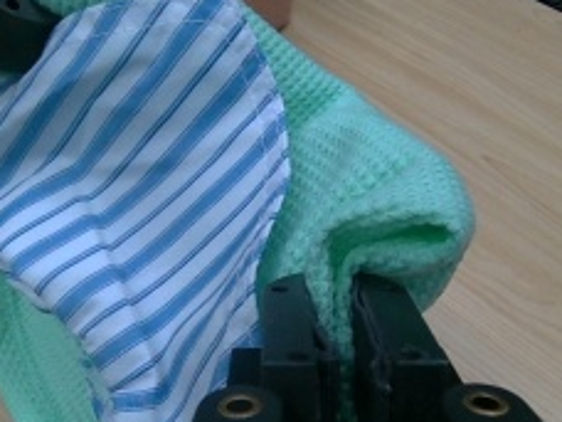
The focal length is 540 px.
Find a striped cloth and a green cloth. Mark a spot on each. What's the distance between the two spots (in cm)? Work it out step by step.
Striped cloth: at (107, 176), depth ~ 13.2 cm
Green cloth: at (378, 218), depth ~ 9.6 cm
Offset in the image plane ~ 6.2 cm
Depth offset = 13.2 - 9.6 = 3.6 cm
Straight-line distance = sqrt(offset in the image plane**2 + depth offset**2) = sqrt(6.2**2 + 3.6**2) = 7.2 cm
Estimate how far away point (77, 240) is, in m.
0.128
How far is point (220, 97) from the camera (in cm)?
12.2
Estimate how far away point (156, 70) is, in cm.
12.1
